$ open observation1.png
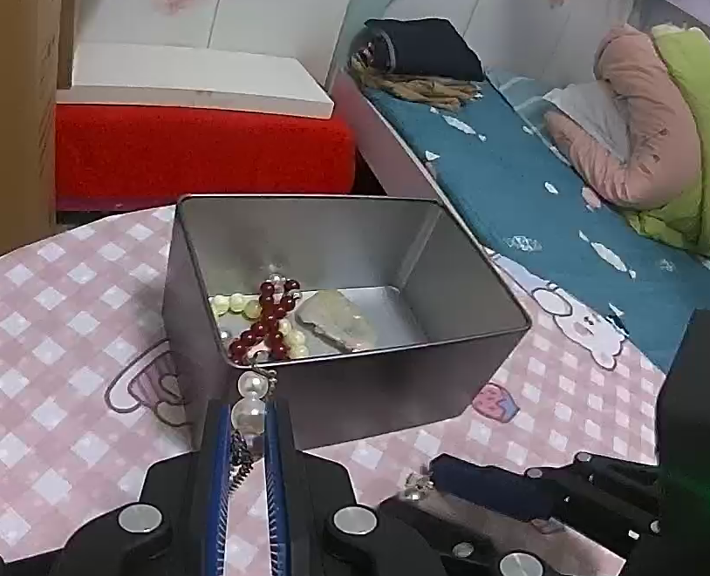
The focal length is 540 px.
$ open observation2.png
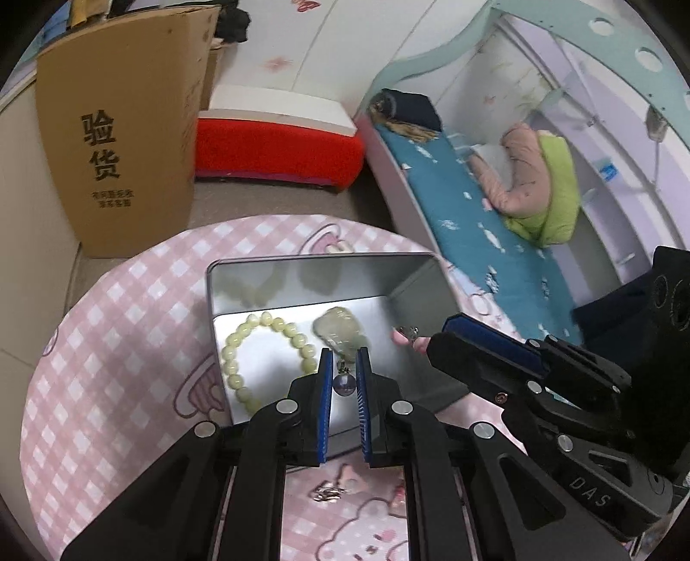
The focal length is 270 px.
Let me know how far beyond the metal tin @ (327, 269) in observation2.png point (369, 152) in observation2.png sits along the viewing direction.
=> Around 39.9 in, I think.
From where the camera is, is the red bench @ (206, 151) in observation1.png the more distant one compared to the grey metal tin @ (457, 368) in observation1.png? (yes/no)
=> yes
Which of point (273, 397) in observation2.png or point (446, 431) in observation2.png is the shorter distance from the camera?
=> The closer one is point (446, 431) in observation2.png.
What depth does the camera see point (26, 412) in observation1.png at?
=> Roughly 7.6 in.
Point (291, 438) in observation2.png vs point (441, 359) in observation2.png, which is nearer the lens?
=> Point (291, 438) in observation2.png.
